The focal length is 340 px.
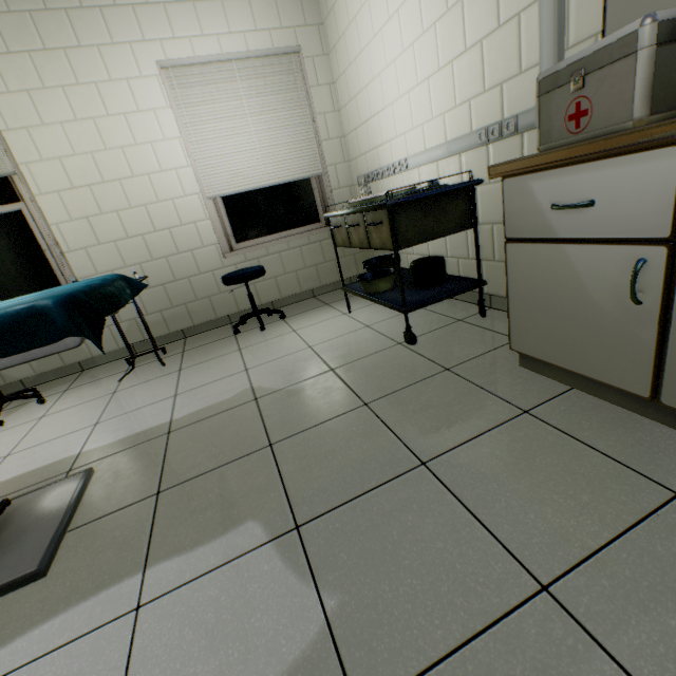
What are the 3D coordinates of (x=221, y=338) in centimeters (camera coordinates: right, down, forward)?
(-116, 1, 336)

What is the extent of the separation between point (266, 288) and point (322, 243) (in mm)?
840

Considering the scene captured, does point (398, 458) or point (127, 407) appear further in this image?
point (127, 407)

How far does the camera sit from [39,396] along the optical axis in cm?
274

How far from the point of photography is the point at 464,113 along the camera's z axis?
2.16 meters

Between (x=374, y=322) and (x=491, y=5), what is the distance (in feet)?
6.46

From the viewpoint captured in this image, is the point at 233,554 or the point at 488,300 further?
the point at 488,300

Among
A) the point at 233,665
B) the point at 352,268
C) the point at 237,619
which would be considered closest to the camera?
the point at 233,665

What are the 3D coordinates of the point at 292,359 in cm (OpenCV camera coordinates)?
(-33, 16, 246)

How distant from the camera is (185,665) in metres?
0.83

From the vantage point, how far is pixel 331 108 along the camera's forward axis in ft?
11.8

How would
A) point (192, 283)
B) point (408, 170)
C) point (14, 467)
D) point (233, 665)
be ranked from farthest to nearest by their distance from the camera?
point (192, 283) > point (408, 170) > point (14, 467) > point (233, 665)

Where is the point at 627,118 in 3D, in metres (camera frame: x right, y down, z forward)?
(0.90, -0.68, 1.05)

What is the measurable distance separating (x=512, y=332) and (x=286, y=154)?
3007 mm

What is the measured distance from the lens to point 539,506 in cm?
100

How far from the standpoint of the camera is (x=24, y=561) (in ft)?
3.99

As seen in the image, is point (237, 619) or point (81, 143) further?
point (81, 143)

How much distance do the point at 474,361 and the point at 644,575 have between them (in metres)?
1.14

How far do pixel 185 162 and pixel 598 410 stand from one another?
12.2 feet

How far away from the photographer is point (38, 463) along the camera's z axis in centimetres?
191

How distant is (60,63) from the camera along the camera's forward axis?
278 cm

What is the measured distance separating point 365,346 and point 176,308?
2286 millimetres

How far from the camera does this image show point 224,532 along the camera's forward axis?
1.18 meters
